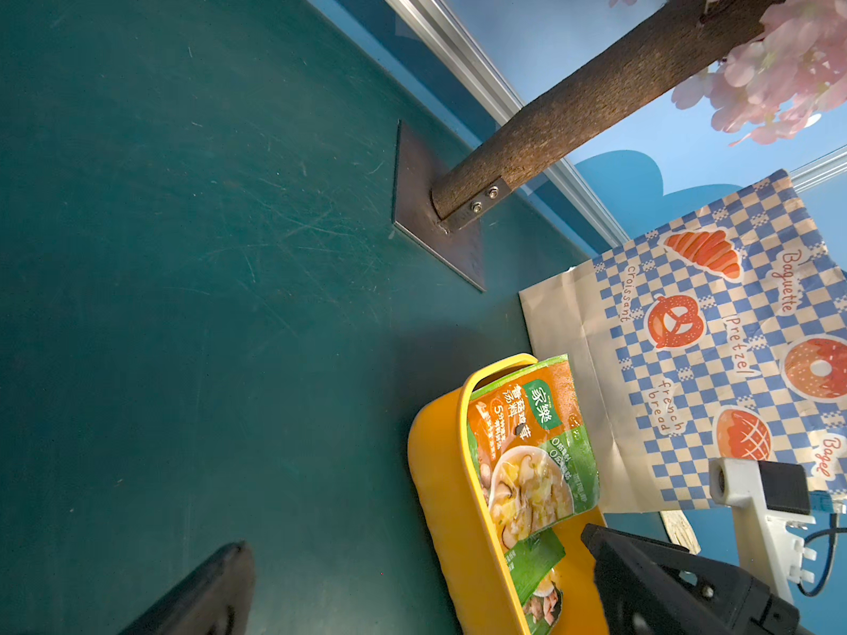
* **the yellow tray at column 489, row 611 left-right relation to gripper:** right
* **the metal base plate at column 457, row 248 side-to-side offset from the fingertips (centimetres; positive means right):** 3.1
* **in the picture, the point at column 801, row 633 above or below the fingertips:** below
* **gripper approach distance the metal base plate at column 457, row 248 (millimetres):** 315
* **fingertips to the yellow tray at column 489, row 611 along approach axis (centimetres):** 5.4
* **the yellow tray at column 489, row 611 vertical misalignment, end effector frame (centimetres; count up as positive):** -13.6
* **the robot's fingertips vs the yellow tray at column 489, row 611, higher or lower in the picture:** higher
